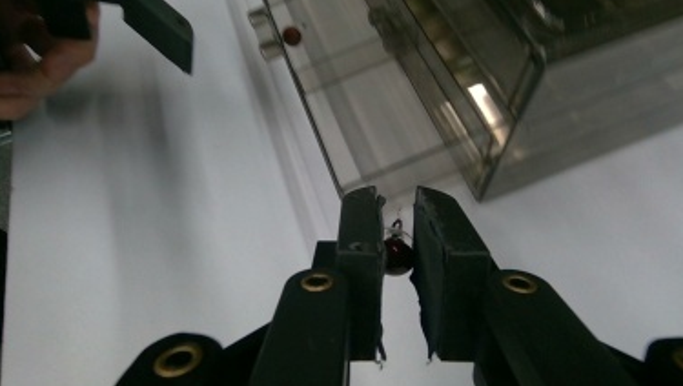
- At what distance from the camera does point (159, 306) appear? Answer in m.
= 0.208
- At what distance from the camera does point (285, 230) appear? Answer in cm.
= 21.6
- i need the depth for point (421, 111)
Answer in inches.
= 9.3
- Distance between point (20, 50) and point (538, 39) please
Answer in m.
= 0.257
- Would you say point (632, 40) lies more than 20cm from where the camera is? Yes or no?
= No.
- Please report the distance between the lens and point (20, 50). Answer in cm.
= 21.9
